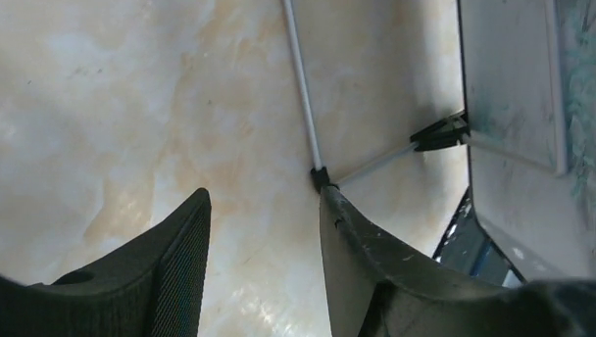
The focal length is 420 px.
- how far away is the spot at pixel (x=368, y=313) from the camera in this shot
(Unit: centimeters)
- 7.9 cm
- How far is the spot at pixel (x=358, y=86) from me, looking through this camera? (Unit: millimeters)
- 288 mm
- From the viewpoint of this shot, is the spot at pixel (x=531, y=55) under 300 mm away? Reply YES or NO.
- YES
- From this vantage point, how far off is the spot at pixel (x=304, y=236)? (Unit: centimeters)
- 27.4 cm
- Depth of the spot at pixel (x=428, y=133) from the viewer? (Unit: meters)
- 0.332 m
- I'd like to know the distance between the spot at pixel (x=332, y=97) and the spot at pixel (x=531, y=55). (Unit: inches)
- 4.4 in
